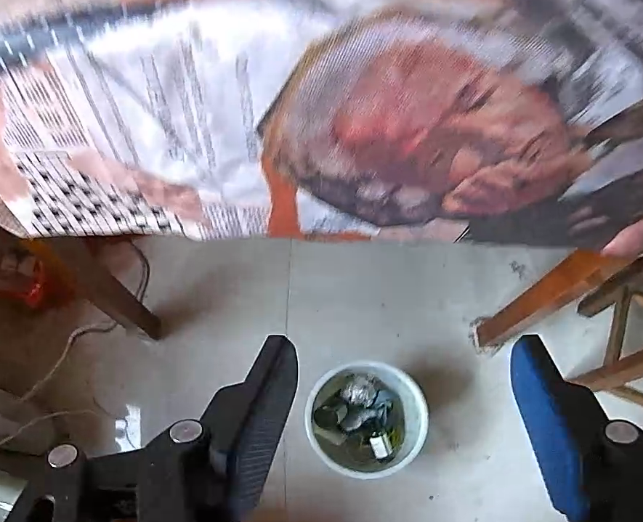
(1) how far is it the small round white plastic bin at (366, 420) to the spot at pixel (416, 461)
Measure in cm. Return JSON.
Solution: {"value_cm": 17.5}
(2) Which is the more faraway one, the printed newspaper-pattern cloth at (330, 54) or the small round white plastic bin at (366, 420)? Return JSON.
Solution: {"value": "small round white plastic bin"}
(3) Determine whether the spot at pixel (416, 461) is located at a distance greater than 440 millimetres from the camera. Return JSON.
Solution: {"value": true}
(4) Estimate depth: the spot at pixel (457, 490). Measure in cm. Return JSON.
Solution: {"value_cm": 74.1}
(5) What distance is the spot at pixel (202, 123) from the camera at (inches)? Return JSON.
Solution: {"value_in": 9.0}
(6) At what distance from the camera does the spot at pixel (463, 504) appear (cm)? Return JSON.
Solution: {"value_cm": 73.0}
